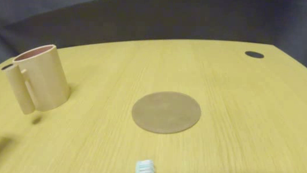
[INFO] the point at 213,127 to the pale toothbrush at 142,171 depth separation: 0.060 m
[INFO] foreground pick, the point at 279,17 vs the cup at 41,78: the cup at 41,78
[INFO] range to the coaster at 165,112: 0.246 m
